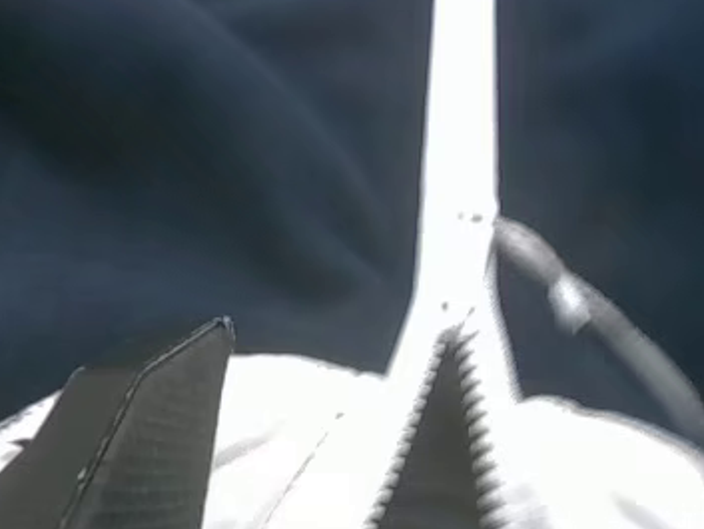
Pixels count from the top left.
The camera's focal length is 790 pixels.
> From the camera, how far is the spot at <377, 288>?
approx. 17.8 cm
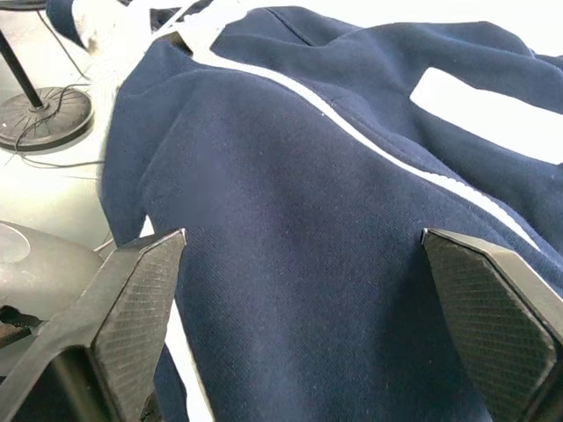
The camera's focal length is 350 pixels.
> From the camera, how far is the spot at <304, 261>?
approx. 11.1 cm
